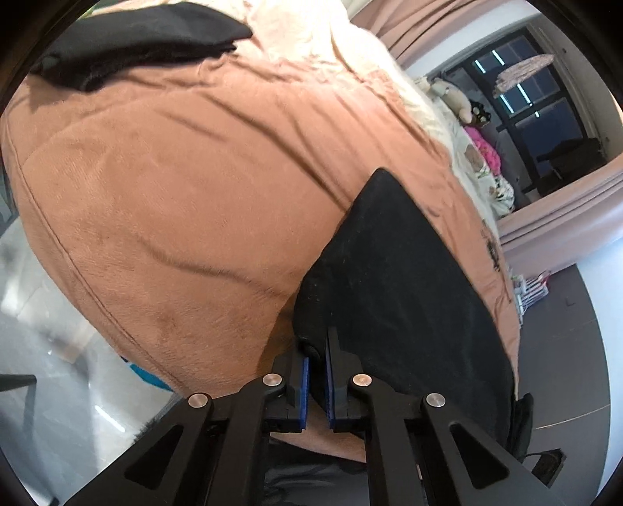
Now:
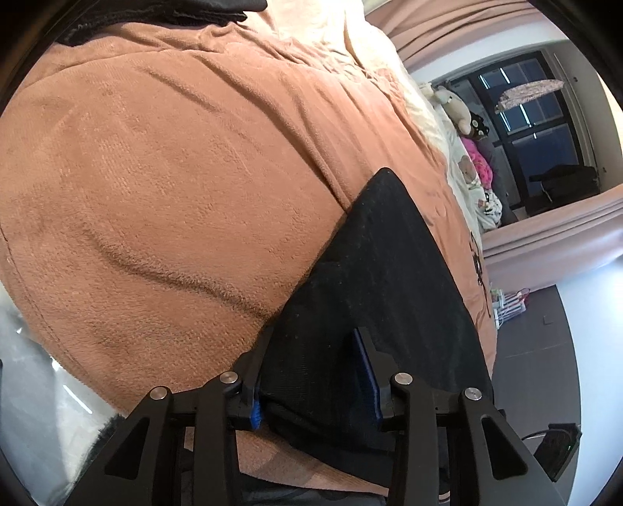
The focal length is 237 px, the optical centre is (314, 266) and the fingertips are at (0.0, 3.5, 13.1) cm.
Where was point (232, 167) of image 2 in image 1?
[243, 186]
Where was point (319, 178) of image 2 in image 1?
[318, 186]
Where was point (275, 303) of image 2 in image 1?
[286, 285]
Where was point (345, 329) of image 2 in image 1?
[350, 312]
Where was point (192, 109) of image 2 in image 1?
[204, 142]
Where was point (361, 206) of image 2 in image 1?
[359, 205]
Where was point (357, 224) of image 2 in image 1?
[356, 220]
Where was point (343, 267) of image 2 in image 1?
[341, 256]
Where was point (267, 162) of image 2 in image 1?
[271, 178]
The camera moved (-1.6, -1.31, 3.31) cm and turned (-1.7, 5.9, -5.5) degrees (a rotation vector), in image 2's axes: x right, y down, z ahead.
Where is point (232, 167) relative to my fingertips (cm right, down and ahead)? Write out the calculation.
In image 1: (243, 186)
Lens distortion: too large to triangulate
Depth ~ 13.1 cm
Right of the camera ~ -5.1 cm
Down from the camera ~ -6.1 cm
From the fingertips = (right, down, depth) - fingertips = (-5.1, -6.1, 13.1) - (0.0, 3.5, 13.1) = (-5.1, -9.6, 0.0) cm
Would the fingertips close on that exact spot? no
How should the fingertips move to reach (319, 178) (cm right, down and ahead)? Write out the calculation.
In image 1: (318, 186)
Lens distortion: small
Without the rotation = (318, 186) rotated by (1.7, -5.9, 5.5) degrees = (302, 178)
Parallax in x = 302 - 319 = -17 px
Pixels from centre = 302 - 314 = -12 px
Depth = (focal length * move right - pixels from centre * move ahead) / parallax = (237 * (-1.6) - (-12) * 3.31) / (-17) = (-379.2 - (-39.72)) / (-17) = -339.48 / (-17) = 20.0 cm
Right of the camera ~ 0.4 cm
Down from the camera ~ -7.7 cm
From the fingertips = (right, down, depth) - fingertips = (0.4, -7.7, 20.0) - (0.0, 3.5, 13.1) = (0.4, -11.2, 6.9) cm
Would the fingertips close on that exact spot? no
